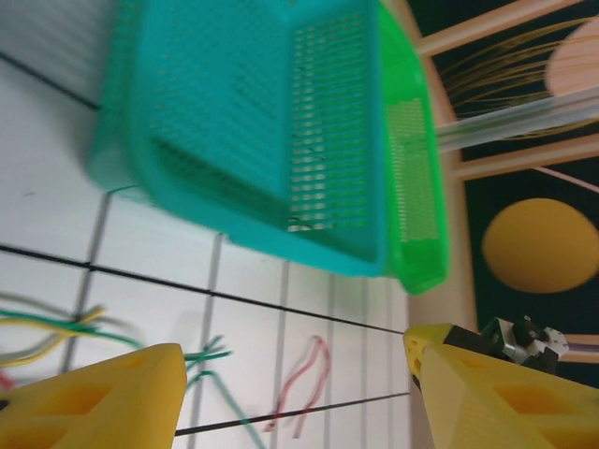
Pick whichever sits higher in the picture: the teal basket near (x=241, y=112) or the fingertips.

The teal basket near (x=241, y=112)

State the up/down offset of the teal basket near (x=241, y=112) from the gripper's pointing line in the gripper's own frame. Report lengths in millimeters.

12mm up

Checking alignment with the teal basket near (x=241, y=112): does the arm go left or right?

Left

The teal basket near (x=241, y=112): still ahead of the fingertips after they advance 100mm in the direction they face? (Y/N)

Y

